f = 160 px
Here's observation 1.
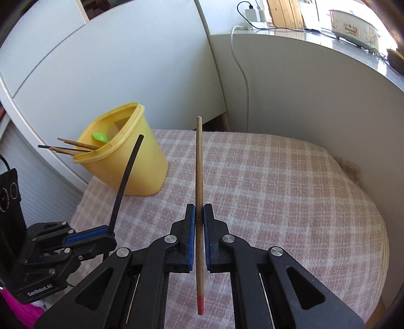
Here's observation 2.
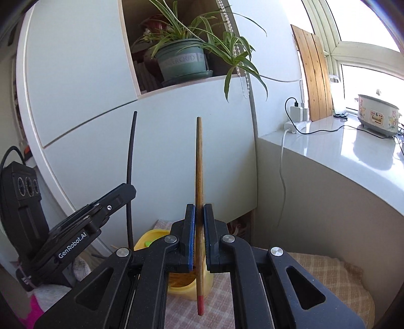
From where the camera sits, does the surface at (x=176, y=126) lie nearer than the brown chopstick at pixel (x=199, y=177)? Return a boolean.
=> False
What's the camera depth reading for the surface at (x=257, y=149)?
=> About 0.498 m from the camera.
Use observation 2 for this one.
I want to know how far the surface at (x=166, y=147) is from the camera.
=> 0.396 m or so.
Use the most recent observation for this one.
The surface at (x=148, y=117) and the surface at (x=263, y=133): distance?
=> 0.358 m
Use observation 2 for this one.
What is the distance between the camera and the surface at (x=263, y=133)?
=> 0.477 m, roughly.
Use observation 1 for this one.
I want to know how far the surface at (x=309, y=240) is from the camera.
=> 0.158 m or so.
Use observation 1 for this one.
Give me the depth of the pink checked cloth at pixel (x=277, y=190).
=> Approximately 0.219 m.
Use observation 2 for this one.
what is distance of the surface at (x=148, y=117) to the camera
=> The surface at (x=148, y=117) sits about 0.349 m away.
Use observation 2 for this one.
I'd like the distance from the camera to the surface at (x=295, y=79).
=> The depth is 0.440 m.
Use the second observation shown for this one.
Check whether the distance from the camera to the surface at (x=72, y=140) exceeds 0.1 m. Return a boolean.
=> True
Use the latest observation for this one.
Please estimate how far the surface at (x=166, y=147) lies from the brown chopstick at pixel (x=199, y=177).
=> Roughly 0.288 m.
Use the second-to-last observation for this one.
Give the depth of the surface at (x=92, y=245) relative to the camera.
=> Somewhere near 0.100 m.
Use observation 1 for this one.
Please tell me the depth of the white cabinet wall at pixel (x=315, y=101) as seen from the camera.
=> About 0.222 m from the camera.
